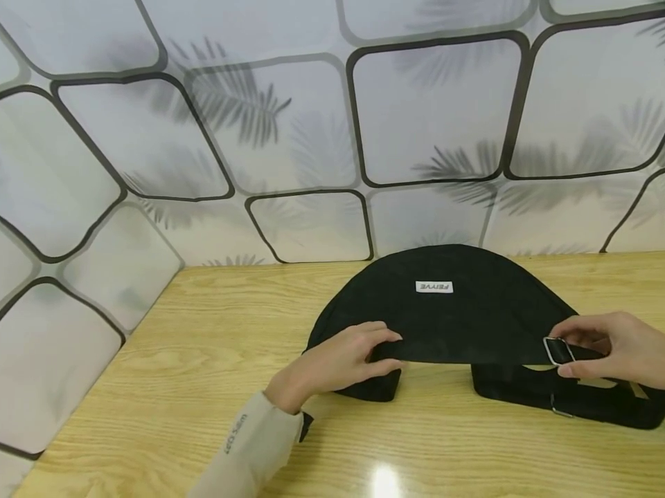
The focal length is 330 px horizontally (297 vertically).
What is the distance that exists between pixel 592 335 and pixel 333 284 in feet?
1.240

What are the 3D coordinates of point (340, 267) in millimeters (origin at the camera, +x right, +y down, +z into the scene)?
(15, 39, 632)

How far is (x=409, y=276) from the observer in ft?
1.848

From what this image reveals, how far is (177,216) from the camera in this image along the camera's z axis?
58.9 cm

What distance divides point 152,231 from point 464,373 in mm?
580

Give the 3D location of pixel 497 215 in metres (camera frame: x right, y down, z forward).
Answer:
(0.262, -0.059, 0.511)

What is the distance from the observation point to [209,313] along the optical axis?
59.1 centimetres

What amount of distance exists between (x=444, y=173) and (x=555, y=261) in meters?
0.284

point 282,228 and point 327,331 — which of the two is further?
point 282,228

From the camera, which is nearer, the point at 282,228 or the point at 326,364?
the point at 326,364

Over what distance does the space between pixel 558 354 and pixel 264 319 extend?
1.369 feet

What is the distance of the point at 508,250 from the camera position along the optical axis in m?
0.572

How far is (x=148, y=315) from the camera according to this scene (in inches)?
23.88

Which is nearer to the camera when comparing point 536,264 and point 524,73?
point 524,73

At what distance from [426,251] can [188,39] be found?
483 mm

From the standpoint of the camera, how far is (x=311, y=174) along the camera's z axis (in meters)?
0.487

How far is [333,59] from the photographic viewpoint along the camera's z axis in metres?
0.368

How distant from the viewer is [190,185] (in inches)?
20.48

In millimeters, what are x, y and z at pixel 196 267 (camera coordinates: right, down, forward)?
(-277, 41, 701)

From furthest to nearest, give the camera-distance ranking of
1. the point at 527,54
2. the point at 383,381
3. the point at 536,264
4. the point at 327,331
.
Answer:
the point at 536,264, the point at 327,331, the point at 383,381, the point at 527,54

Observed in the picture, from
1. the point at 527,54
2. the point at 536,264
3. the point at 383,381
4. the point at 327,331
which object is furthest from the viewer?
the point at 536,264

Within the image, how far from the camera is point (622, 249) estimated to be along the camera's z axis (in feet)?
1.758

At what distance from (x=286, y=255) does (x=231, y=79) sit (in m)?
0.340
